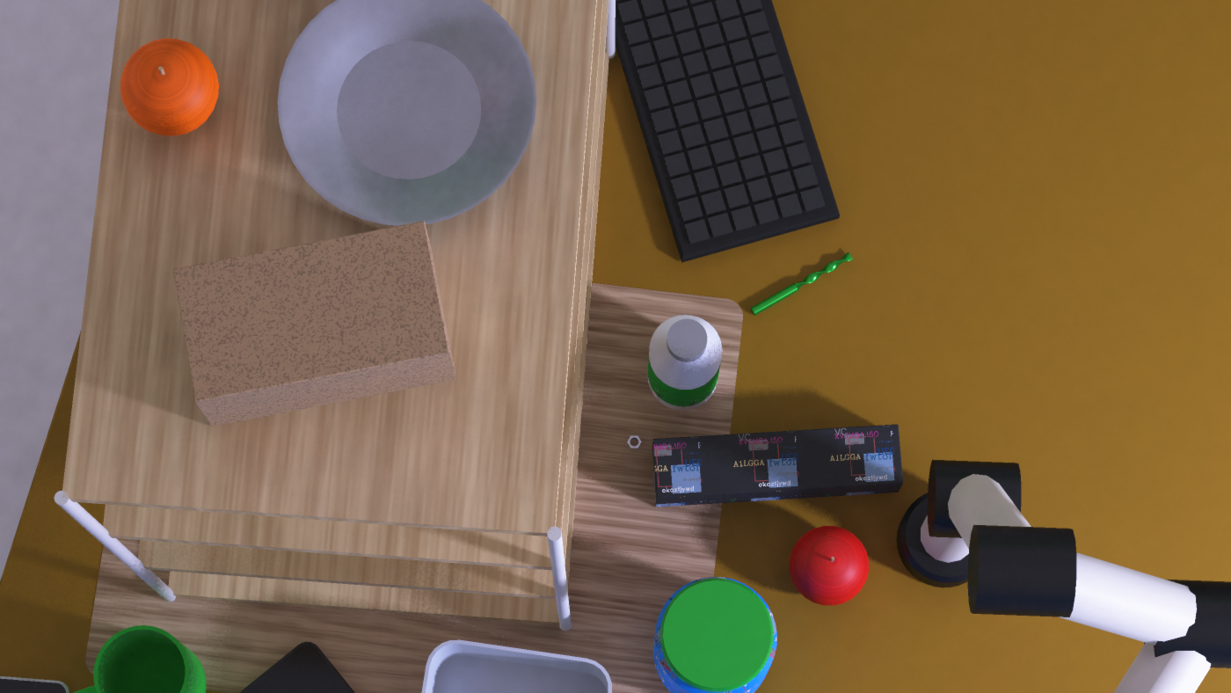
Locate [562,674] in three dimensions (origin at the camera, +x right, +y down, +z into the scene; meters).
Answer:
(-0.041, 0.250, 2.206)

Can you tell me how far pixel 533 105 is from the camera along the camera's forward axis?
181.5 cm

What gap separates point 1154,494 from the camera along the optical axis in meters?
2.241

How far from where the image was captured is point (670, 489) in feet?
7.211

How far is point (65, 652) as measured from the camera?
2.213 metres

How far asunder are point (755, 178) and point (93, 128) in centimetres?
100.4

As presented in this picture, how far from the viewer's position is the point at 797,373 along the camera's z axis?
2262 mm

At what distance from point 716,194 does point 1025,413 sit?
0.975ft

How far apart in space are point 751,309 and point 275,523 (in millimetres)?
499

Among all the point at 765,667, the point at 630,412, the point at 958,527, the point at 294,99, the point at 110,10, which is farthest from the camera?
the point at 110,10

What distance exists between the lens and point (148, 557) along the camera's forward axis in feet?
6.786

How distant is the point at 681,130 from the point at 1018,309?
30.1 centimetres

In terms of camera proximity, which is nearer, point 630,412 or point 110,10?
point 630,412

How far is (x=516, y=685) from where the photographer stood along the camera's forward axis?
220.4 cm

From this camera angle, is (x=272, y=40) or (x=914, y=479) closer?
(x=272, y=40)

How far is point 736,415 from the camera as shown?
2255mm

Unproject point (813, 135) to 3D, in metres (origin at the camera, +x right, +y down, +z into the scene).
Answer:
(0.157, -0.167, 2.291)
